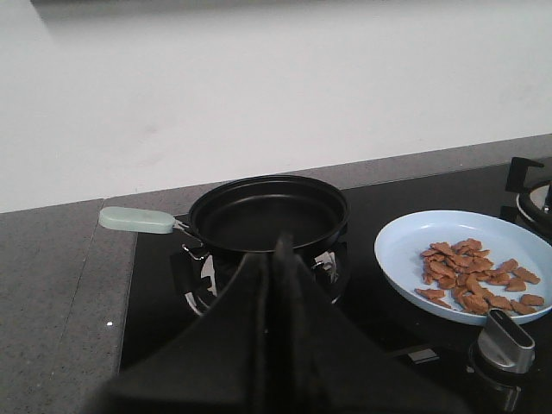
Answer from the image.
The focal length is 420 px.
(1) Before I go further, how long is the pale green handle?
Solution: 64 millimeters.
